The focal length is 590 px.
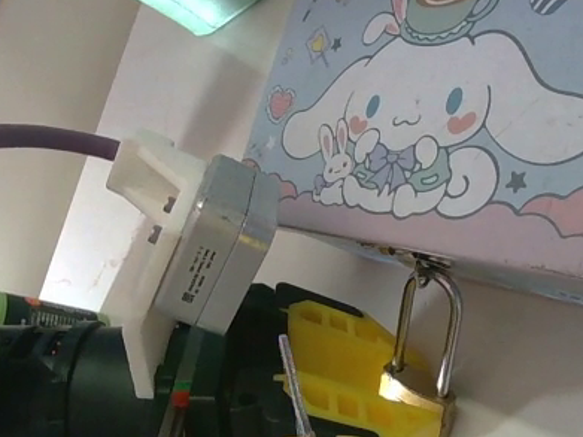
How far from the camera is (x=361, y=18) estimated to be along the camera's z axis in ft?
0.721

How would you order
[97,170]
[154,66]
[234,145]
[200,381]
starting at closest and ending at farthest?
[200,381]
[234,145]
[154,66]
[97,170]

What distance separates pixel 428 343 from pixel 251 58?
27.8 centimetres

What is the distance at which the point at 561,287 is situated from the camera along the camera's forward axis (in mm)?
153

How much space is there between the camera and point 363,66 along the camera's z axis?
0.691ft

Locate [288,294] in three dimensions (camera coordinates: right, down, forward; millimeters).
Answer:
(-1, 31, 236)

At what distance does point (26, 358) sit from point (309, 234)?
0.359 ft

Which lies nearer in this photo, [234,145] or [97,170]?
[234,145]

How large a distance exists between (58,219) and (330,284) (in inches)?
20.21

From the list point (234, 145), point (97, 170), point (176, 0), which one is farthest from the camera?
point (97, 170)

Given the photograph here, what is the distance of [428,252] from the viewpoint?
16.3cm

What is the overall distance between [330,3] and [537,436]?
18.1 centimetres

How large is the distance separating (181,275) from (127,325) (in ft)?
0.082

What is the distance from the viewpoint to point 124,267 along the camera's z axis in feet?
1.645

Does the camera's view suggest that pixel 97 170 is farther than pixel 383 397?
Yes

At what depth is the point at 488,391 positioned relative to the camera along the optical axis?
213 millimetres

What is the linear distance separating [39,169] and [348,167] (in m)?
0.590

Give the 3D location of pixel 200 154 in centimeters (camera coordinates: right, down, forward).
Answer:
(-7.0, -4.9, 46.0)

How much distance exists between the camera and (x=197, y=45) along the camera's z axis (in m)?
0.529

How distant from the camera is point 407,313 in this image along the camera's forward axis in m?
0.214

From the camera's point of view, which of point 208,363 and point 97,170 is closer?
point 208,363

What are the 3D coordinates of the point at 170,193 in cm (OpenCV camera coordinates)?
(-3.6, -0.7, 17.7)

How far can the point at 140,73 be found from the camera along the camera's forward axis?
24.49 inches
